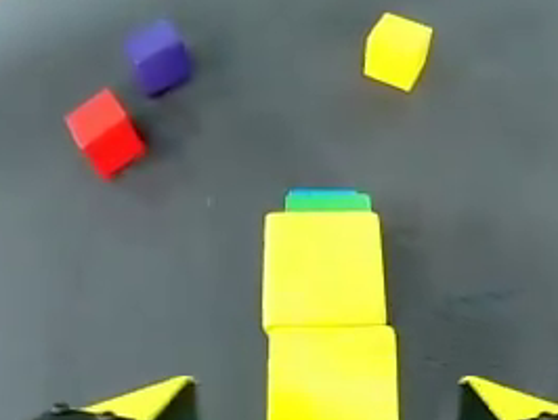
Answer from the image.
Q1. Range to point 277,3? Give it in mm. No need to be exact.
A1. Approx. 302 millimetres

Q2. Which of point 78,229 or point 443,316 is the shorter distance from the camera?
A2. Point 443,316

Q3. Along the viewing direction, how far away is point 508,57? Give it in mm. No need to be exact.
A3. Approx. 263 millimetres

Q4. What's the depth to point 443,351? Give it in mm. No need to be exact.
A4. Approx. 180 millimetres

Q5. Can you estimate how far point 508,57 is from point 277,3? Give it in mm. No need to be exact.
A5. Approx. 170 millimetres

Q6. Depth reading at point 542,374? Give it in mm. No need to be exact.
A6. Approx. 168 millimetres

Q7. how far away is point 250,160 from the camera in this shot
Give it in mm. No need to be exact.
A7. Approx. 236 millimetres

